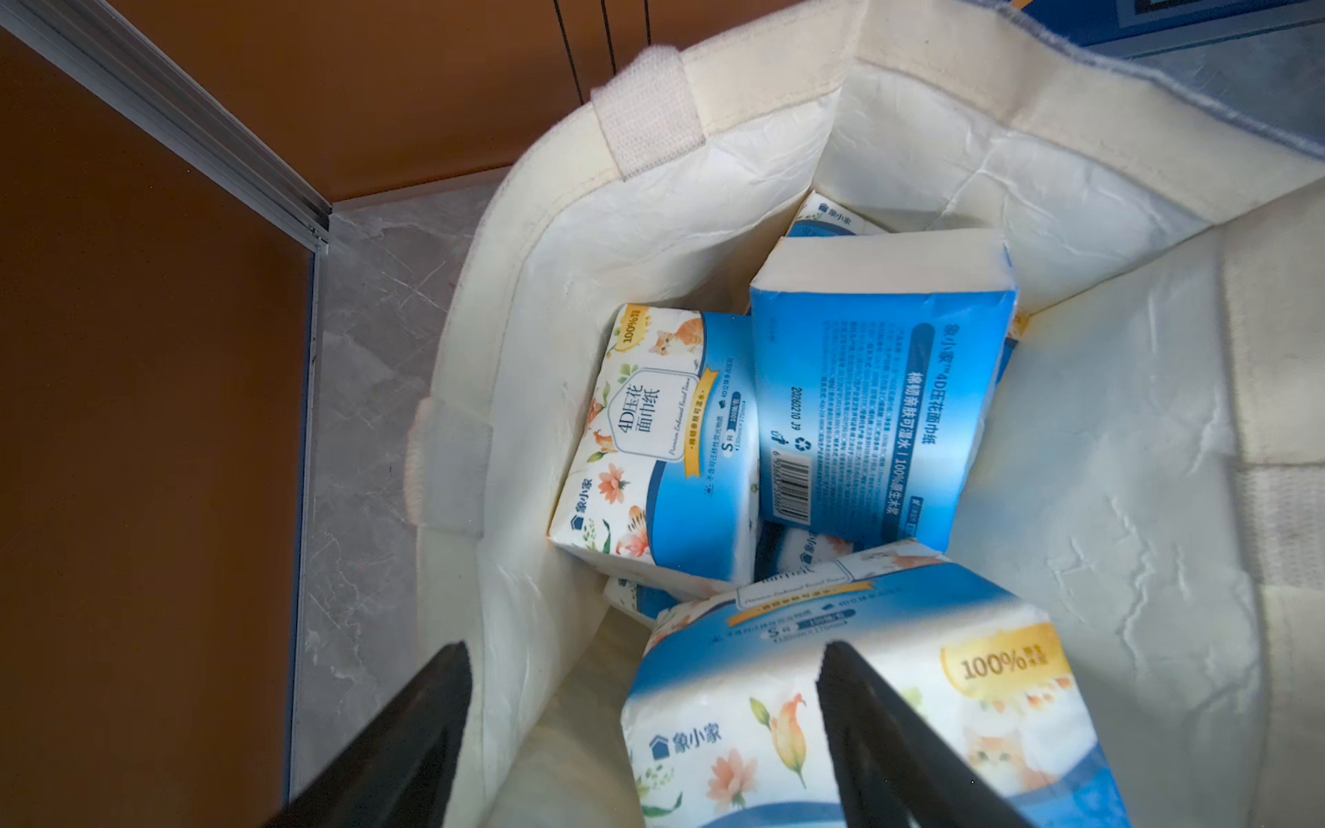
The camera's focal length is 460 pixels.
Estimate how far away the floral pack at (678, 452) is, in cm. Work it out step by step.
Actual size ≈ 8.5 cm
Edges: (579, 442), (758, 461)
Apparent size = sqrt((758 - 579)^2 + (461 - 442)^2) = 180 px
Depth = focal length * actual size / apparent size = 460 * 8.5 / 180 = 21.7 cm
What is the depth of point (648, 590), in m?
0.253
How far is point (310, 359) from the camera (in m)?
0.491
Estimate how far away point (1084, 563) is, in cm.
20.8
